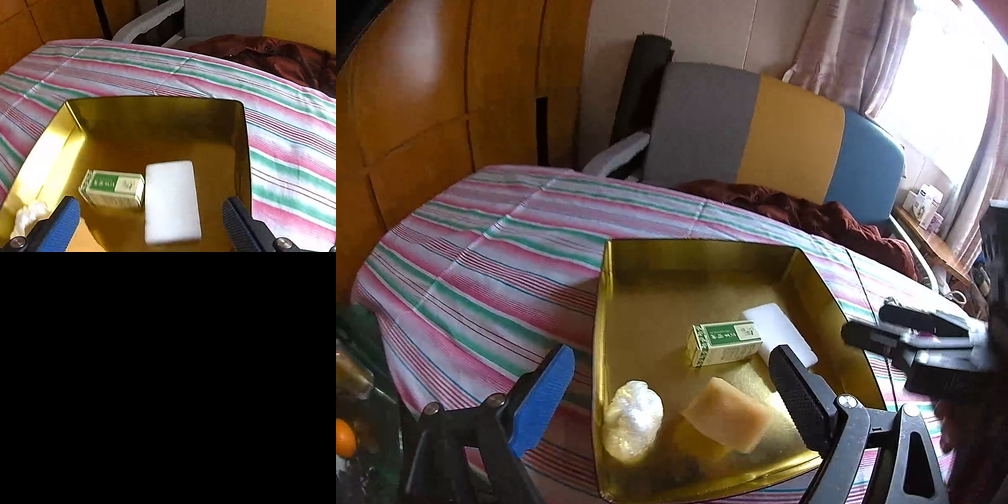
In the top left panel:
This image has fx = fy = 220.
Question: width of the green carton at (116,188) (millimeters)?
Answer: 44 millimeters.

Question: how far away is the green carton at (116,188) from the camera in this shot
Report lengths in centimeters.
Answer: 23.4 centimeters.

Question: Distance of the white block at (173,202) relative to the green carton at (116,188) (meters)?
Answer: 0.064 meters.

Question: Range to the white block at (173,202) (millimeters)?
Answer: 223 millimeters.

